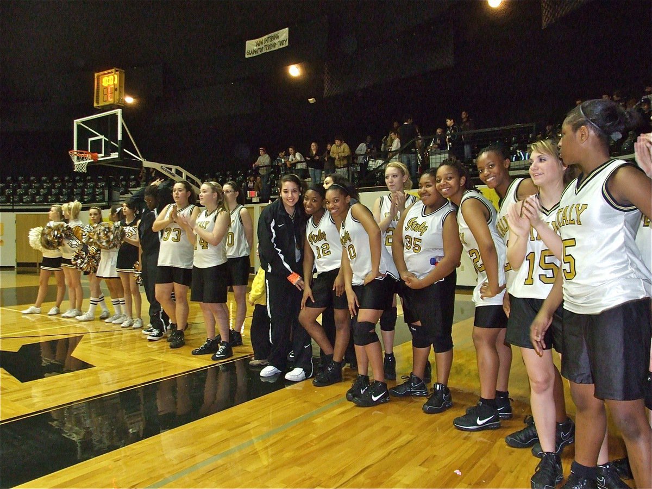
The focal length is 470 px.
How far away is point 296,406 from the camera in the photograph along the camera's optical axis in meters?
3.32

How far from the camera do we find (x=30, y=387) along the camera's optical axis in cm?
385

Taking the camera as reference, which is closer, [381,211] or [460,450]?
[460,450]

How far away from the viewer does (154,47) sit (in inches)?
534

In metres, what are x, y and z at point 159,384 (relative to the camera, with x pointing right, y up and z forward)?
(-1.36, -1.14, 3.87)

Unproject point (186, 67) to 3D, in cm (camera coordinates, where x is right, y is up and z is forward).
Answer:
(-432, 550, 1473)

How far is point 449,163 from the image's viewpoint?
3262 mm

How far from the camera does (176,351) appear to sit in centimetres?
503

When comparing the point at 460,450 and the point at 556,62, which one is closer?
the point at 460,450

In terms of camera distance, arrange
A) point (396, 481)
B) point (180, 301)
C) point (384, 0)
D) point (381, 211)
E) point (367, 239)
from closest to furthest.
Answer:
point (396, 481) → point (367, 239) → point (381, 211) → point (180, 301) → point (384, 0)

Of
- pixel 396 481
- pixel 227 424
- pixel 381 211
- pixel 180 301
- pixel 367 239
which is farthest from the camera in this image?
pixel 180 301

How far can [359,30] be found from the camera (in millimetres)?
11375

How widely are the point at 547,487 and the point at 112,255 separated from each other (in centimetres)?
602

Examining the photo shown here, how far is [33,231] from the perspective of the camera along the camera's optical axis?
24.1 feet

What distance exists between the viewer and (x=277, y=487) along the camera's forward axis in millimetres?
2199

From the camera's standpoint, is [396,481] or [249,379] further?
[249,379]

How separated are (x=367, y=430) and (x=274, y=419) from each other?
2.03 feet

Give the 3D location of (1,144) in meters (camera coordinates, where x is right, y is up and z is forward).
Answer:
(-12.92, 3.99, 18.91)

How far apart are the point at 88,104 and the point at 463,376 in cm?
1725

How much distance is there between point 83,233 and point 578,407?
6544mm

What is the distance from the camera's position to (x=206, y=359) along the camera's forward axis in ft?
15.5

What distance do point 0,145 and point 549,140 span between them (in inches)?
867

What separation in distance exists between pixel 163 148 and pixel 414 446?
695 inches
